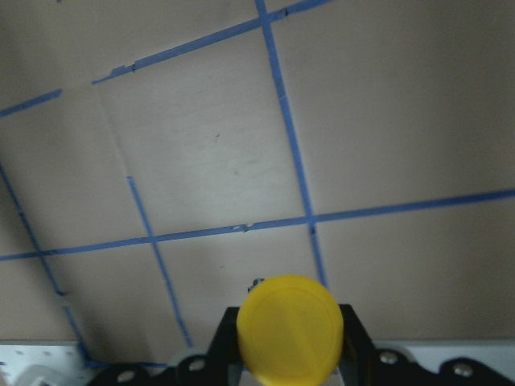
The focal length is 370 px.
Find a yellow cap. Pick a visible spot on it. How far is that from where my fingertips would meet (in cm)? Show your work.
Where the fingertips would meet: pixel (286, 327), depth ≈ 16.0 cm
Yellow cap: pixel (290, 321), depth ≈ 13.8 cm
Ahead = object depth − fingertip depth = 13.8 − 16.0 = -2.2 cm
Right of the fingertips ≈ 0.0 cm
Down from the fingertips ≈ -1.0 cm
Straight-line distance = √(ahead² + right² + down²) = √((-2.2)² + 0.0² + (-1.0)²) = 2.4 cm
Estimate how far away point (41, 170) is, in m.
0.49
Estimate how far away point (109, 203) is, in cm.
48.3
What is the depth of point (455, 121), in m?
0.40
